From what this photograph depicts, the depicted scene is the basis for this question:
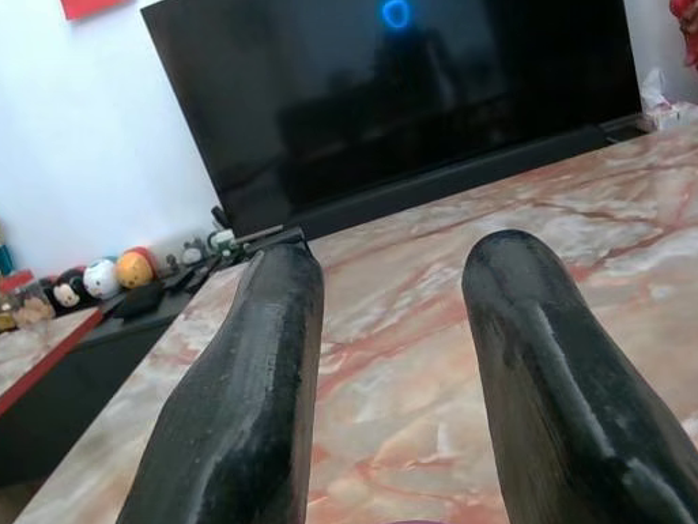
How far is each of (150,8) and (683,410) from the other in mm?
1386

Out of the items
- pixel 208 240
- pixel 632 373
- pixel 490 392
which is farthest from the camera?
pixel 208 240

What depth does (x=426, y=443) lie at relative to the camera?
352 millimetres

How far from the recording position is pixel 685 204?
1.731 ft

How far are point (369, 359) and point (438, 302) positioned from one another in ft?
0.31

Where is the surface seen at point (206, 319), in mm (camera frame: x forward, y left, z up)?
(718, 186, -74)

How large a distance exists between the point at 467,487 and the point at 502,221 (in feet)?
1.37

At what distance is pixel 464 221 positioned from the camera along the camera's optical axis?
0.71m

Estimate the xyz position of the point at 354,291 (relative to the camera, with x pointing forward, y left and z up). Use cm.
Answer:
(62.1, -0.6, -3.3)

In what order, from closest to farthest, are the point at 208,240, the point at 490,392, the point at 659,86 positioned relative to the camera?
the point at 490,392 < the point at 659,86 < the point at 208,240

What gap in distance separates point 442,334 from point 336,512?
18.8cm

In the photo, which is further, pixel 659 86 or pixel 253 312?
pixel 659 86

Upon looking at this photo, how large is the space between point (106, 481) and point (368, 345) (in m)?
0.24

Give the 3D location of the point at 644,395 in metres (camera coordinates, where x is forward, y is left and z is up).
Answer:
(0.064, -0.035, -0.016)

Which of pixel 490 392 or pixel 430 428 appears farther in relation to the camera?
pixel 430 428

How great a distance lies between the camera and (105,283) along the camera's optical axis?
1629 mm

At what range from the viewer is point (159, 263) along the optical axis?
169.3 centimetres

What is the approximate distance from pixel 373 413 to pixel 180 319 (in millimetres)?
439

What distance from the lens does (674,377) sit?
1.067 feet

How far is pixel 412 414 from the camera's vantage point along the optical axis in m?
0.39

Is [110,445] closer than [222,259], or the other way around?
[110,445]

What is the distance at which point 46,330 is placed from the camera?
94.5 cm

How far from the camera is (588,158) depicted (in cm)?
77.8
